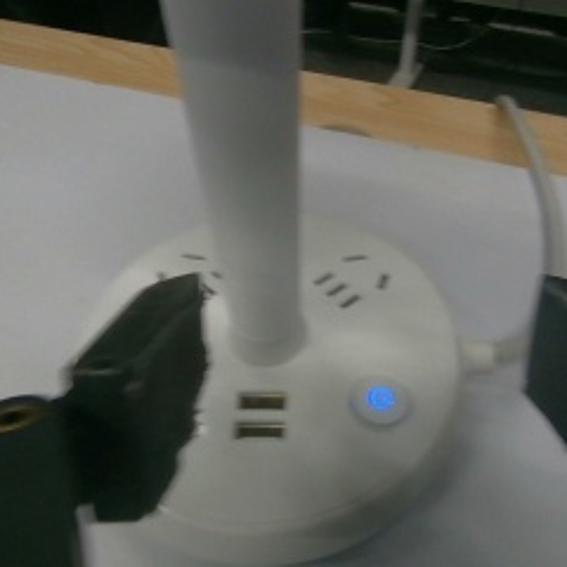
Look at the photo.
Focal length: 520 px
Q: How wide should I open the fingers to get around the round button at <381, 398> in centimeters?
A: roughly 1.6 cm
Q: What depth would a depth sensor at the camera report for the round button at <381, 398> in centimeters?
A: 14.3 cm, roughly.
